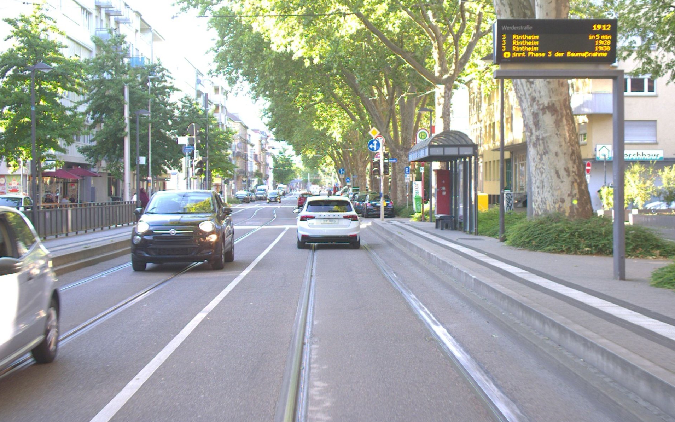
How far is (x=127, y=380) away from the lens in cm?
981

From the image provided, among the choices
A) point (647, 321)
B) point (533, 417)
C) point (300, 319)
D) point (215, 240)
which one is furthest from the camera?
point (215, 240)

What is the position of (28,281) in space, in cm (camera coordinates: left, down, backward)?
(248, 56, -972)

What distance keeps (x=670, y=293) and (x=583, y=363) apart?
17.5 feet

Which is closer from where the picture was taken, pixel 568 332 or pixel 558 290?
pixel 568 332

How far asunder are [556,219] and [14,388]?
682 inches

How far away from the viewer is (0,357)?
28.7 ft

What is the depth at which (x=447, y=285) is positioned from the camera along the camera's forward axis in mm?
19079

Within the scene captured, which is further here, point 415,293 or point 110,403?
point 415,293

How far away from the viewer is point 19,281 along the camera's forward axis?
9.40 metres

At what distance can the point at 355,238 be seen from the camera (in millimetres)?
32097

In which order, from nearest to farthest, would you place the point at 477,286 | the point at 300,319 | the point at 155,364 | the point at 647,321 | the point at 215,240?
1. the point at 155,364
2. the point at 647,321
3. the point at 300,319
4. the point at 477,286
5. the point at 215,240

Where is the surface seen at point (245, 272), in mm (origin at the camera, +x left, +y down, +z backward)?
(1720, 1140, -22763)

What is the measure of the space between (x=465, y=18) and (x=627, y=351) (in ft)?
146

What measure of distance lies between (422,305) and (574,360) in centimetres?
675

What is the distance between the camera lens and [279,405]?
28.9ft

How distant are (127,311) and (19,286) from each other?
6.32m

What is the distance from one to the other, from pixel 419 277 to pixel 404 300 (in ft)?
13.7

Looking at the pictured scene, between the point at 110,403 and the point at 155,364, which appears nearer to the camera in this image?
the point at 110,403

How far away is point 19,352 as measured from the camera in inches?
372

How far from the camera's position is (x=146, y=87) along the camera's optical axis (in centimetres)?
7608

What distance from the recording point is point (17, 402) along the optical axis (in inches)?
352

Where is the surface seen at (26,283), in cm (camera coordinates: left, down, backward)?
(246, 57, -957)
